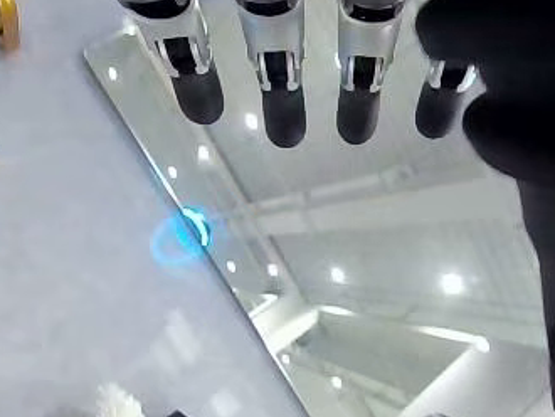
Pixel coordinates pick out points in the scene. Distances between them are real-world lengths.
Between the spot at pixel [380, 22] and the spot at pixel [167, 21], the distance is 0.054 meters.
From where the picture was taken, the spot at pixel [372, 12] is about 0.131 meters away.
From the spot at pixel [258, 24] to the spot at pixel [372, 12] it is 0.033 meters.
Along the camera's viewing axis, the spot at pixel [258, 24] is 0.144 meters out.
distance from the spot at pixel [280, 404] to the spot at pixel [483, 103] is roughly 0.689 meters
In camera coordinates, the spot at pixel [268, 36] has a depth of 0.148 meters.
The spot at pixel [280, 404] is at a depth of 0.692 meters.
